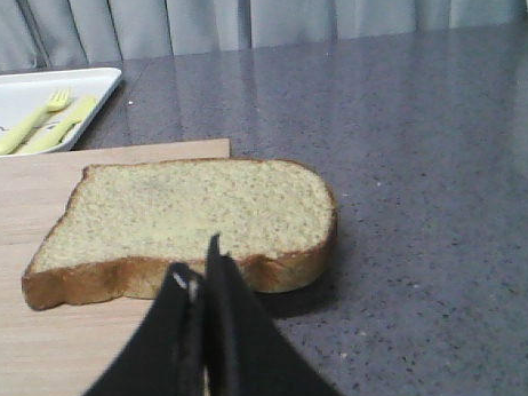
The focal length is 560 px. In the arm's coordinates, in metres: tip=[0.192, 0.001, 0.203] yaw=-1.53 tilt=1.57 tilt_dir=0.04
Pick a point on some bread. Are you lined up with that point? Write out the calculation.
Bread: pixel (196, 219)
Spot straight below the gripper: below the image
Offset right in the image ≈ -0.009 m
Offset up in the image ≈ 0.146 m
Image right, in the arm's axes = (cos(yaw), sin(yaw)) = (cos(-1.53), sin(-1.53)) = (0.041, -0.999)
Image up, in the arm's axes = (-sin(yaw), cos(yaw)) = (0.999, 0.041)
Move = offset right * image right + offset up * image up = -0.009 * (0.041, -0.999) + 0.146 * (0.999, 0.041) = (0.145, 0.015) m
Target = tip + move = (0.192, 0.001) + (0.145, 0.015) = (0.337, 0.016) m
Length of the move = sqrt(0.145^2 + 0.015^2) = 0.146 m
Lined up (within 0.02 m)? 0.146 >= 0.02, so no
